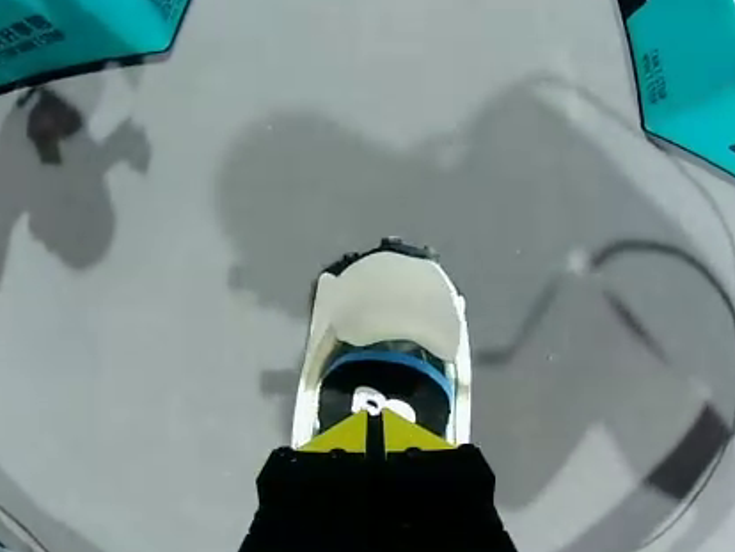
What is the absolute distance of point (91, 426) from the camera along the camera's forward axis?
23.6cm

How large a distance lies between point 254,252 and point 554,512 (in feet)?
1.049

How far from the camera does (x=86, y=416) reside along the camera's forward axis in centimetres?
23.6

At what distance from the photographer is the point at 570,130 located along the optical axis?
241mm

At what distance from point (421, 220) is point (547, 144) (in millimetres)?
114

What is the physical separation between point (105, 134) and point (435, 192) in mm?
262

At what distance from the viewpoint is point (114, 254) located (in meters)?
0.235

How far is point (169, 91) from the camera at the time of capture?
0.234 meters

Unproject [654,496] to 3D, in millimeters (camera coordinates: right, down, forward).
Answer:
(293, 225, 250)

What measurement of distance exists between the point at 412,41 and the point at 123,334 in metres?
0.305

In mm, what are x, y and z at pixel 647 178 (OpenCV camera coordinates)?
(232, -82, 243)

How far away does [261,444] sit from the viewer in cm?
24.0

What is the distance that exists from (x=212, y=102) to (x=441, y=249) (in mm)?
193

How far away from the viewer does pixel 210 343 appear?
0.783 ft

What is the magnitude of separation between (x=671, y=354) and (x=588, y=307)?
114 millimetres

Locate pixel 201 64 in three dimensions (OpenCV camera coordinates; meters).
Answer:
(-0.127, -0.161, 0.234)

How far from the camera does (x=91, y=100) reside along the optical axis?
231 millimetres

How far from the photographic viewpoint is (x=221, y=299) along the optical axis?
9.38 inches
